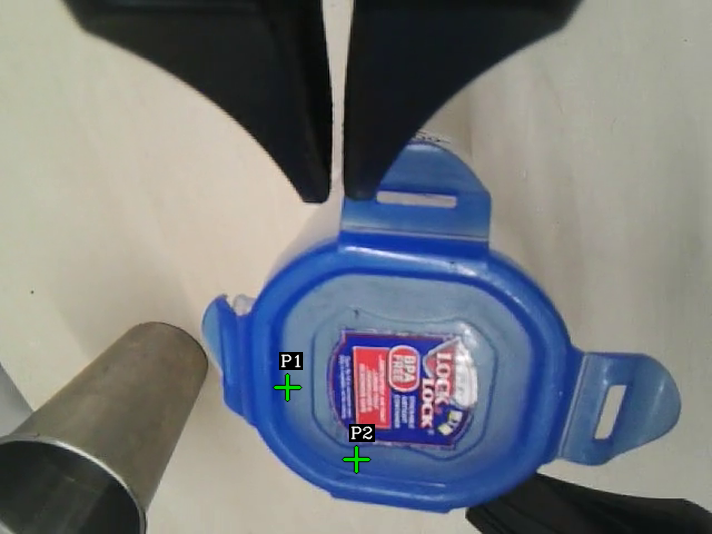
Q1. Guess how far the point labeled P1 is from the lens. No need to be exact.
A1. About 14 cm.

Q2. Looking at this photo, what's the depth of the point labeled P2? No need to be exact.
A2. About 15 cm.

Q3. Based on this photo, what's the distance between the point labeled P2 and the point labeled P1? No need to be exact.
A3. About 3 cm.

